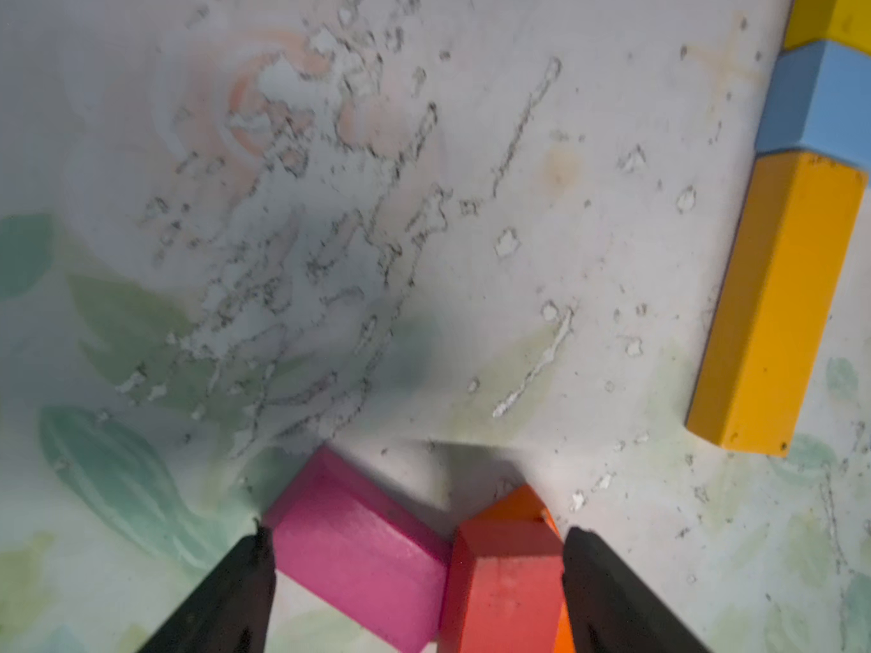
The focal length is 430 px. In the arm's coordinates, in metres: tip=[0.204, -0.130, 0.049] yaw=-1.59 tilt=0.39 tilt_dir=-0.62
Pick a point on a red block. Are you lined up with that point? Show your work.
Red block: pixel (502, 577)
Where the gripper would land: (392, 450)
Gap right in the picture ≈ 0.026 m
Gap up in the picture ≈ -0.024 m
Picture right, in the arm's axes = (cos(yaw), sin(yaw)) = (cos(-1.59), sin(-1.59)) = (-0.019, -1.000)
Picture up, in the arm's axes = (-sin(yaw), cos(yaw)) = (1.000, -0.019)
Move = gap right · picture right + gap up · picture up = 0.026 · (-0.019, -1.000) + (-0.024) · (1.000, -0.019) = (-0.024, -0.026) m
New position = tip + move = (0.204, -0.130) + (-0.024, -0.026) = (0.180, -0.156) m
Distance to move = √((-0.024)² + (-0.026)²) = 0.035 m
Lined up (within 0.02 m)? 0.035 ≥ 0.02, so no
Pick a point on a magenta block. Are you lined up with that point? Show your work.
Magenta block: pixel (355, 557)
Where the gripper would land: (392, 450)
Gap right in the picture ≈ -0.013 m
Gap up in the picture ≈ -0.022 m
Picture right, in the arm's axes = (cos(yaw), sin(yaw)) = (cos(-1.59), sin(-1.59)) = (-0.019, -1.000)
Picture up, in the arm's axes = (-sin(yaw), cos(yaw)) = (1.000, -0.019)
Move = gap right · picture right + gap up · picture up = -0.013 · (-0.019, -1.000) + (-0.022) · (1.000, -0.019) = (-0.022, 0.013) m
New position = tip + move = (0.204, -0.130) + (-0.022, 0.013) = (0.182, -0.117) m
Distance to move = √((-0.022)² + 0.013²) = 0.026 m
Lined up (within 0.02 m)? 0.026 ≥ 0.02, so no
